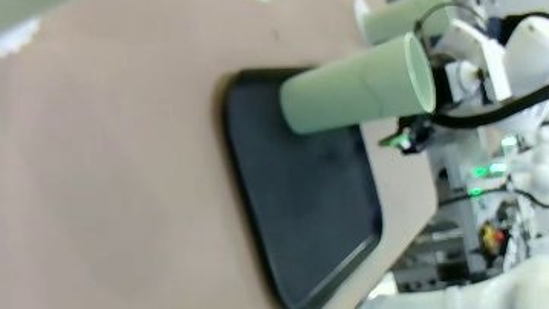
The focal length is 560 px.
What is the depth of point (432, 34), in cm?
89.6
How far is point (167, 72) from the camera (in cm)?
44.5
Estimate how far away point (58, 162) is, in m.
0.328
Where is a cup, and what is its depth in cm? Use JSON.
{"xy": [387, 80], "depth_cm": 55.2}
